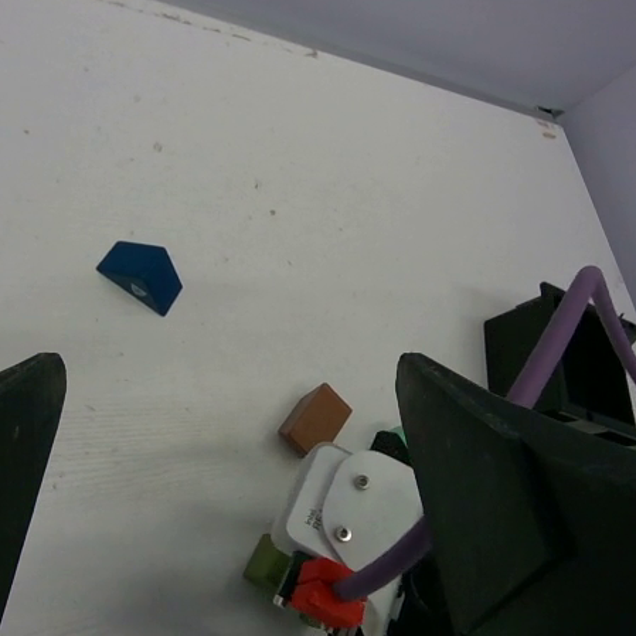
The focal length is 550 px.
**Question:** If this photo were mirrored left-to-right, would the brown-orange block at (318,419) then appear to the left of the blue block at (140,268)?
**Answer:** yes

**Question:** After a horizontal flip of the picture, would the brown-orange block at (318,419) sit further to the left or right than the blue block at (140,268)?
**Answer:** left

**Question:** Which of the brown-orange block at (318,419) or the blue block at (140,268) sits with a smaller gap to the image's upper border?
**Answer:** the blue block

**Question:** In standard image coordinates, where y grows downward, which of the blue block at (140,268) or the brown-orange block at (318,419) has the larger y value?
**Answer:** the brown-orange block

